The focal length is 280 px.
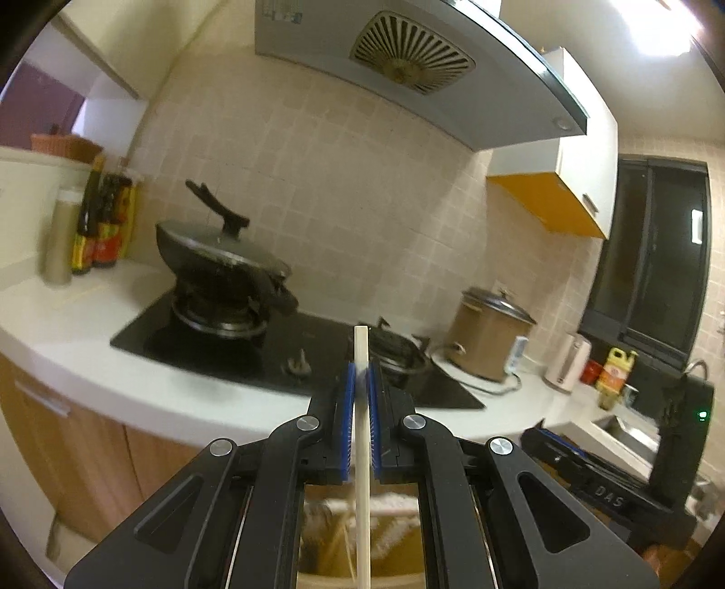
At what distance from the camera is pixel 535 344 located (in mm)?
1153

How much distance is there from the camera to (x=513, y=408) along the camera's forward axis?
0.607 metres

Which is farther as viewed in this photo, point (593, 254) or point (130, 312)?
point (593, 254)

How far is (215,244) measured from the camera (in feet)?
1.321

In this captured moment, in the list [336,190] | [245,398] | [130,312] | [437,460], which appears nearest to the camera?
[437,460]

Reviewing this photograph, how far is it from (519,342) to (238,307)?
76.6 cm

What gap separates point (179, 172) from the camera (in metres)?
0.645

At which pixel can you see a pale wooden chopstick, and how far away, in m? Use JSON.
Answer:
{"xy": [362, 435], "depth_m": 0.120}

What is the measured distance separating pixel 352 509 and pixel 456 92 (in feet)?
3.139

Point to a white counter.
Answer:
[113,376]

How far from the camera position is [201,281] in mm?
431

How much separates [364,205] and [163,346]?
2.333 feet

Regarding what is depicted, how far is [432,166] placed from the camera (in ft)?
2.943

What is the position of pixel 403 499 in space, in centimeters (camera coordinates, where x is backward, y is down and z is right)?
(-37.2, 32.9, 6.7)

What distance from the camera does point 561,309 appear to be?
3.507 feet

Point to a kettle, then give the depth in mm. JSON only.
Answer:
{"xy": [566, 363], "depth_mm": 886}

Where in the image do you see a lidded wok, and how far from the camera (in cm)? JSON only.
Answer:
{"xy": [213, 258], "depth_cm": 39.0}

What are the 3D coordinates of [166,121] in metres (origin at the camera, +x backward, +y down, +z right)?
(-0.572, -0.557, -0.610)

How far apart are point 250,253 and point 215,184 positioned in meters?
0.416

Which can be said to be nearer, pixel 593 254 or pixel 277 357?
pixel 277 357

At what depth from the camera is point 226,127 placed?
654 mm
